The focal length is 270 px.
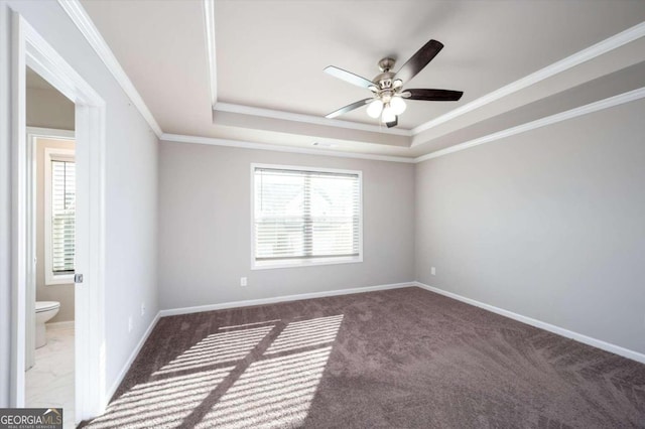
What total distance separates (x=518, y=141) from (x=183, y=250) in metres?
4.56

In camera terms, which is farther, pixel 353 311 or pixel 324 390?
pixel 353 311

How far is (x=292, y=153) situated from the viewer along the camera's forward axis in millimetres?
4293

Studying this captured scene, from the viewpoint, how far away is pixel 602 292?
2.72m

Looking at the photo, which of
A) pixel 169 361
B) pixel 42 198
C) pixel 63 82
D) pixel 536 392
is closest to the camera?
pixel 63 82

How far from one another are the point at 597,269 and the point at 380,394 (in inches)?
101

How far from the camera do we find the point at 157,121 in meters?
3.16

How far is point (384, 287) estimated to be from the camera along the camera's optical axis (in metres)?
4.89

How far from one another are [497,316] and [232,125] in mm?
4154

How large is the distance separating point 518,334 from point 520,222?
1.35 metres

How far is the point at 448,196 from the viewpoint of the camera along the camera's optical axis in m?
4.48

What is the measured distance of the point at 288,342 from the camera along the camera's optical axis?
9.40 ft

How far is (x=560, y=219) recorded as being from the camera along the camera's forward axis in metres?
3.06

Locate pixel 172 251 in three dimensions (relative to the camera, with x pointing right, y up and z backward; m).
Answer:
(-1.99, -0.49, -3.65)

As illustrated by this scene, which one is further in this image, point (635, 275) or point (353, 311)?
point (353, 311)

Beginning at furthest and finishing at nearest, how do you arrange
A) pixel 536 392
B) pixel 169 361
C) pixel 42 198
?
pixel 42 198
pixel 169 361
pixel 536 392

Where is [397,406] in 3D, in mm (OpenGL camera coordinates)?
(523, -1337, -1911)

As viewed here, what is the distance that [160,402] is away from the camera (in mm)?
1951

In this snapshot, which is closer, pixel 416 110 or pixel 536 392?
pixel 536 392

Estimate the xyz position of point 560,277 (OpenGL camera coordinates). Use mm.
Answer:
(2646, -699, -3047)

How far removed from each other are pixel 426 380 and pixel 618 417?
1171mm

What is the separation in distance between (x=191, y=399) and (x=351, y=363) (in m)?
1.30

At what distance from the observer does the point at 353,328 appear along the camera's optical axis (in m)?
3.21
